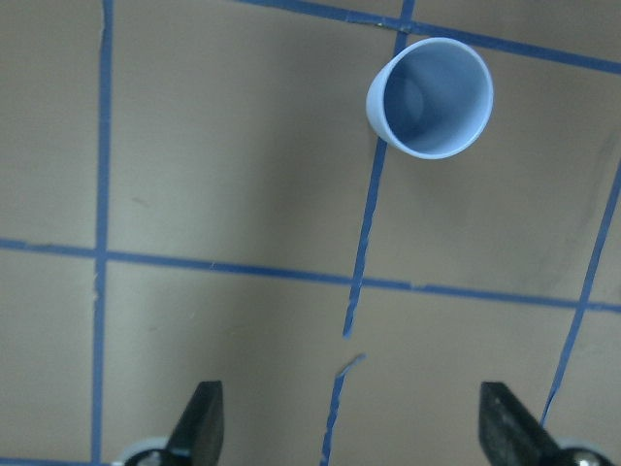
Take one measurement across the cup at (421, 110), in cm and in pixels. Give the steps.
Actual size ≈ 8.5 cm
Edges: (389, 143), (478, 54)
Apparent size = √((478 − 389)² + (143 − 54)²) = 126 px
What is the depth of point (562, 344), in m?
0.485
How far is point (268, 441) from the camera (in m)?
0.482
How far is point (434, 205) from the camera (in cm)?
43.3
